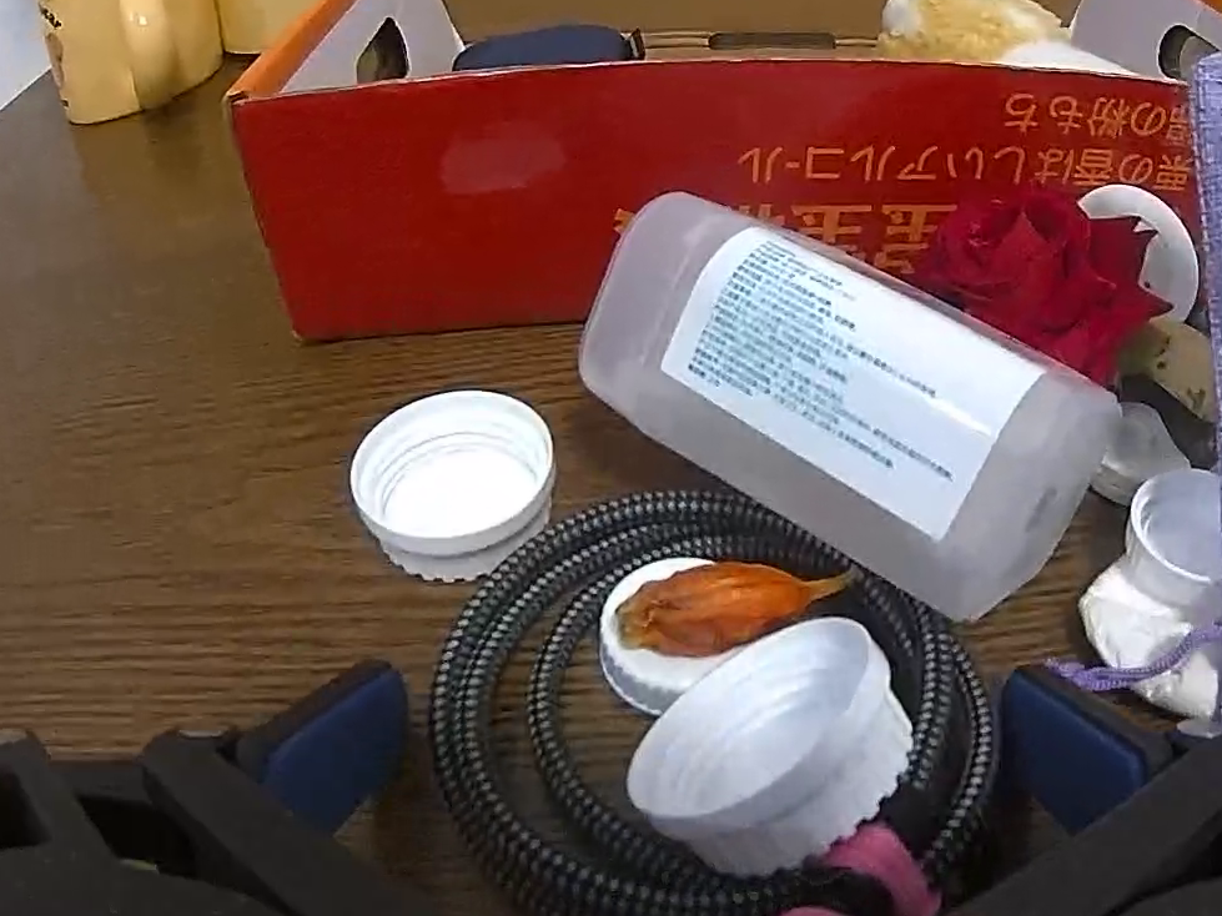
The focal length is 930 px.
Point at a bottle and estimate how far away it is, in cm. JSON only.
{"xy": [936, 448], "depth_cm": 12.9}
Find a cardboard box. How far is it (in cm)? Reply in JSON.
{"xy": [431, 200], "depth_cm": 20.4}
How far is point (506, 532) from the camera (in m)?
0.171
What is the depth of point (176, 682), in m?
0.155
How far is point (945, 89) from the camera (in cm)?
19.5
